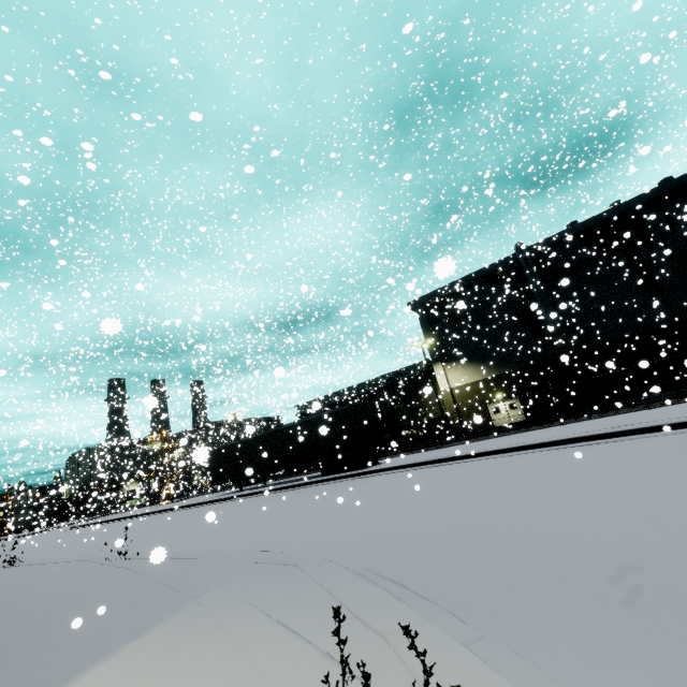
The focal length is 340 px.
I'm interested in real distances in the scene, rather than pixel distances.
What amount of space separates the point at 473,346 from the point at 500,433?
1426cm

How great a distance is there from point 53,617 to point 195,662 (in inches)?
142

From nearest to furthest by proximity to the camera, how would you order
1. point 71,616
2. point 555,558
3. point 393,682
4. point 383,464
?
1. point 393,682
2. point 555,558
3. point 71,616
4. point 383,464

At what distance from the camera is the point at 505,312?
34.6 metres

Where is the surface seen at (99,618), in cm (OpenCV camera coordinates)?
(-281, 317, 395)

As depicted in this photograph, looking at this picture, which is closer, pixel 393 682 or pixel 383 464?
pixel 393 682

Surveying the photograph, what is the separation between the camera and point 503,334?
3441cm

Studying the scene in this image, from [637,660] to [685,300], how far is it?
35.2m

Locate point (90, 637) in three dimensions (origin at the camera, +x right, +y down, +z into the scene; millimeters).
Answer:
(-2540, 2950, 3451)

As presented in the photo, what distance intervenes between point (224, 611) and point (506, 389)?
3501 centimetres

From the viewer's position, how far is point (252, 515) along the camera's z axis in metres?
12.5

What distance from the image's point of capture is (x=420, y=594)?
11.0 ft

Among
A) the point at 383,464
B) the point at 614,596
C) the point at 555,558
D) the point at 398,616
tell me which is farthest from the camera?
the point at 383,464

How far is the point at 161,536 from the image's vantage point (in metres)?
12.7

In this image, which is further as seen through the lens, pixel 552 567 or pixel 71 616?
pixel 71 616

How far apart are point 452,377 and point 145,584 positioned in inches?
1384

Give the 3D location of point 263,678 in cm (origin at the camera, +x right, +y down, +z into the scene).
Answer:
(-49, 206, 211)

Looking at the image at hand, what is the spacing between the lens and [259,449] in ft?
80.5

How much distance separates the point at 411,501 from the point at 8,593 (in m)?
8.65

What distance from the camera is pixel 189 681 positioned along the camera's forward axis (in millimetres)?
2283

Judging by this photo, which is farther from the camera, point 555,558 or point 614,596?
point 555,558

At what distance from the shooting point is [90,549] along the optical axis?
13914mm

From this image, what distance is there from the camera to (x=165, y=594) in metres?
4.30
